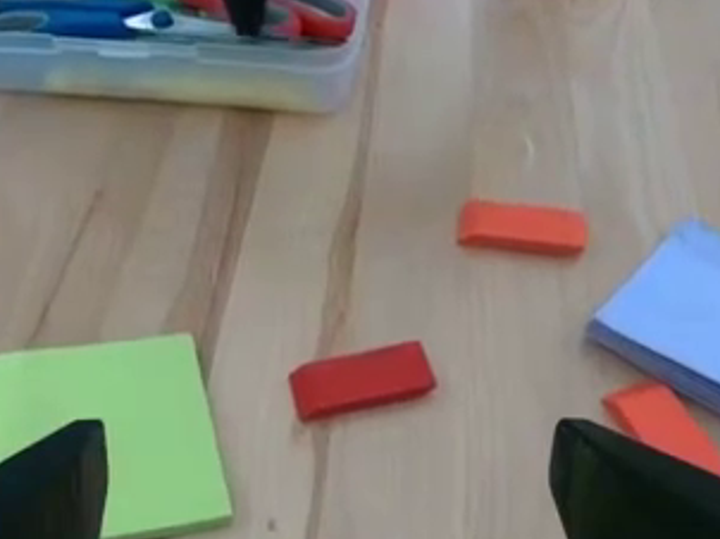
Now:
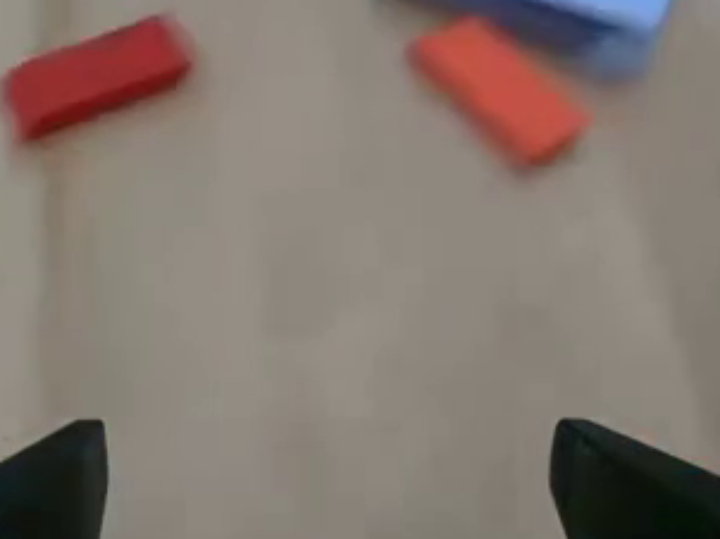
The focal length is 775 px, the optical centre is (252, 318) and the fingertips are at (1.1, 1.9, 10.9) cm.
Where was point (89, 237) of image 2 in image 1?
[342, 505]
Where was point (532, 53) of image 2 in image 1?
[712, 423]
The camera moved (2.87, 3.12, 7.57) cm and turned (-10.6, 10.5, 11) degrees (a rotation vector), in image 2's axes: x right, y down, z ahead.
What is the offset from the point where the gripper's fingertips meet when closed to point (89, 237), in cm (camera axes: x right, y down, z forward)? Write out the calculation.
Match in image 1: (342, 505)
Lens distortion: small
Corrected for the turn = (342, 505) rotated by (10.6, -10.5, -11) degrees = (219, 351)
Disparity in x = 219 − 89 = 130 px
Pixels from centre = 219 − 252 = -33 px
Depth = (focal length × move right − pixels from centre × move ahead) / disparity = (775 × 2.87 − (-33) × 7.57) / 130 = (2224.25 − (-249.81)) / 130 = 2474.06 / 130 = 19.0 cm
Right of the camera = (x − centre x) × depth / focal length = (89 − 252) × 19.0 / 775 = -4.0 cm
Down from the camera = (y − centre y) × depth / focal length = (237 − 318) × 19.0 / 775 = -2.0 cm
Offset = (right, down, depth) − fingertips = (-4.0, -2.0, 19.0) − (1.1, 1.9, 10.9) = (-5.1, -3.9, 8.1) cm
Is that point where the fingertips would close? no
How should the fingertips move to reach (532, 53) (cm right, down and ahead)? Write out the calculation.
Match in image 1: (712, 423)
Lens distortion: small
Corrected for the turn = (712, 423) rotated by (10.6, -10.5, -11) degrees = (535, 207)
Disparity in y = 207 − 53 = 154 px
Pixels from centre = 207 − 318 = -111 px
Depth = (focal length × move down − pixels from centre × move ahead) / disparity = (775 × 3.12 − (-111) × 7.57) / 154 = (2418 − (-840.27)) / 154 = 3258.27 / 154 = 21.2 cm
Right of the camera = (x − centre x) × depth / focal length = (532 − 252) × 21.2 / 775 = 7.7 cm
Down from the camera = (y − centre y) × depth / focal length = (53 − 318) × 21.2 / 775 = -7.2 cm
Offset = (right, down, depth) − fingertips = (7.7, -7.2, 21.2) − (1.1, 1.9, 10.9) = (6.6, -9.1, 10.3) cm
Is that point where the fingertips would close? no
